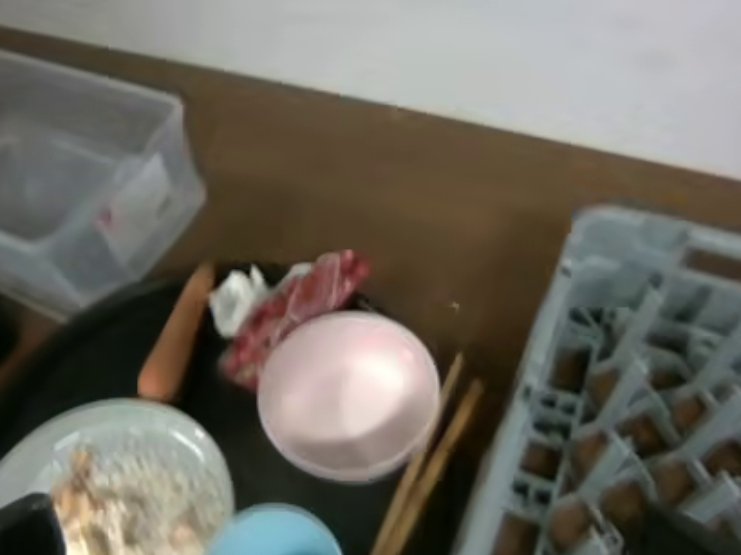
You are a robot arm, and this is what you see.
Seen in this image, does the gripper lie left or right of the red snack wrapper? -> right
Advancing 0.9 m: do the gripper fingertips pass the red snack wrapper? -> Yep.
To drag the bowl near (x=349, y=380) across to the red snack wrapper, does it go up or down in the image? -> up
